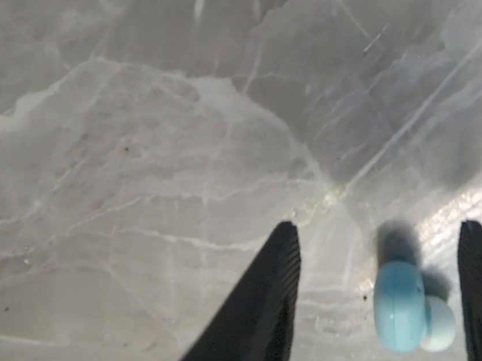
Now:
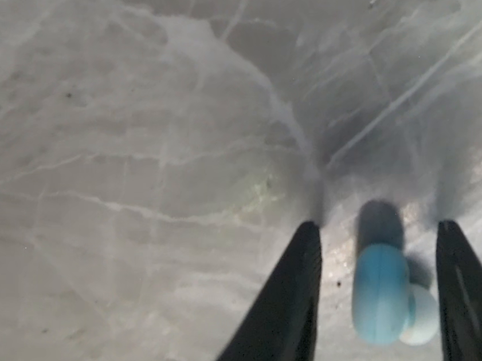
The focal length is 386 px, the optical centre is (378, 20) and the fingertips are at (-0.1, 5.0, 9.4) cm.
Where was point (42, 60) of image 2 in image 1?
[103, 122]
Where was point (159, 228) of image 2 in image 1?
[208, 255]
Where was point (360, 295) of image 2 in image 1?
[380, 307]
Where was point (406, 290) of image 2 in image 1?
[423, 302]
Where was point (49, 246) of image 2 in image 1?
[122, 274]
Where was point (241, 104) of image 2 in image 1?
[264, 146]
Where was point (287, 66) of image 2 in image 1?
[299, 110]
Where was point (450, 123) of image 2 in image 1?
[448, 150]
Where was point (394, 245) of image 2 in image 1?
[409, 262]
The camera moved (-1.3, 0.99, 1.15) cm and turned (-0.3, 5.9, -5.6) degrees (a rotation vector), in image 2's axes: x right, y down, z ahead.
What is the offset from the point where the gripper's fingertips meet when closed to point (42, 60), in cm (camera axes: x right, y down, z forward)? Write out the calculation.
Match in image 1: (103, 122)
Lens distortion: small, but non-square pixels can throw off triangulation
Depth by eye: about 9.3 cm
Right of the camera = (x - centre x) * depth / focal length = (42 - 378) * 9.3 / 386 = -8.1 cm
Down from the camera = (y - centre y) * depth / focal length = (60 - 20) * 9.3 / 386 = 1.0 cm
Offset = (right, down, depth) - fingertips = (-8.1, 1.0, 9.3) - (-0.1, 5.0, 9.4) = (-8.0, -4.0, -0.1) cm
Would the fingertips close on that exact spot? no
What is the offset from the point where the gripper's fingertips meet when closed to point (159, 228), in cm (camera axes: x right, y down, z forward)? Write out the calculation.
Match in image 1: (208, 255)
Lens distortion: small, but non-square pixels can throw off triangulation
Depth by eye: about 10.2 cm
Right of the camera: about -5.8 cm
Down from the camera: about 5.2 cm
Offset = (right, down, depth) - fingertips = (-5.8, 5.2, 10.2) - (-0.1, 5.0, 9.4) = (-5.7, 0.2, 0.8) cm
Would the fingertips close on that exact spot? no
